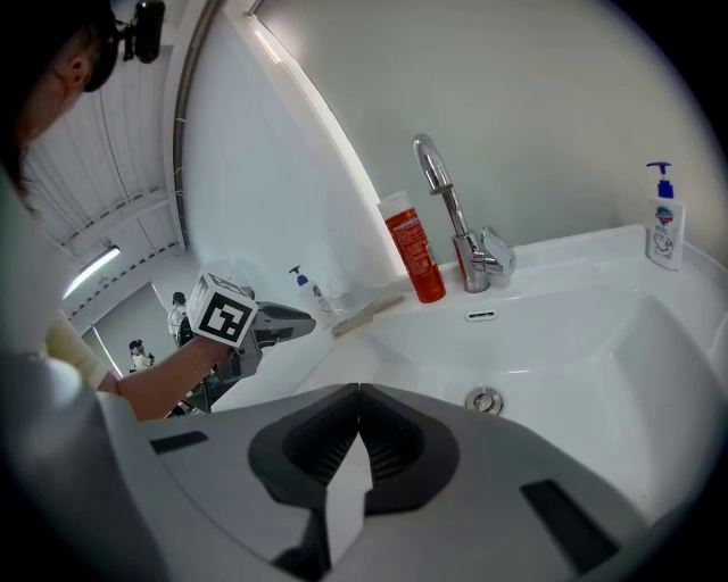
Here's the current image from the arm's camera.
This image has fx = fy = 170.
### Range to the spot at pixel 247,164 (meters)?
Approx. 0.520m

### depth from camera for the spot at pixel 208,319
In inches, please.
Approx. 6.4in

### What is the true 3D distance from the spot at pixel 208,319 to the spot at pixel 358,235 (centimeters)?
Approx. 38.9cm

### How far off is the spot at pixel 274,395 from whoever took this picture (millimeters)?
Approx. 304mm

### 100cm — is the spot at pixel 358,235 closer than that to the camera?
Yes

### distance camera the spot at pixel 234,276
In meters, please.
Approx. 1.029m

